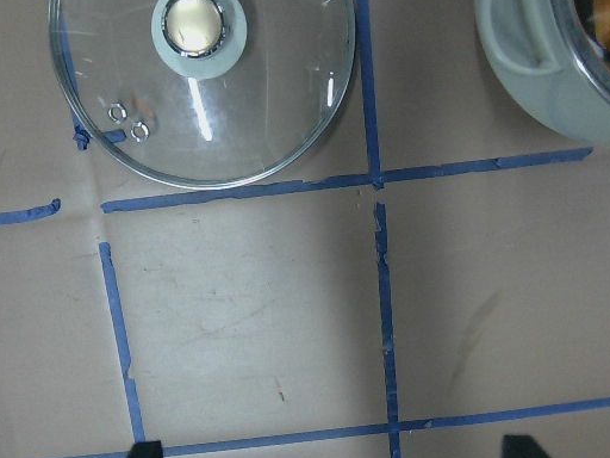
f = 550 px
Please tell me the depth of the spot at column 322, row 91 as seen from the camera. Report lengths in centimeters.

Estimated at 45.7 centimeters.

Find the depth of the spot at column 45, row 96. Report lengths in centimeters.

It's roughly 44.6 centimeters from the lens.

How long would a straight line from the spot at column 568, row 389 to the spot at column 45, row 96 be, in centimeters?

Around 53.5 centimeters, point to point.

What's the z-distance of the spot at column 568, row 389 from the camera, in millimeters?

About 523 millimeters from the camera.

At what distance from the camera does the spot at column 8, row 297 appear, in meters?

It's 0.478 meters away.

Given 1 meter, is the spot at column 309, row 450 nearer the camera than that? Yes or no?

Yes

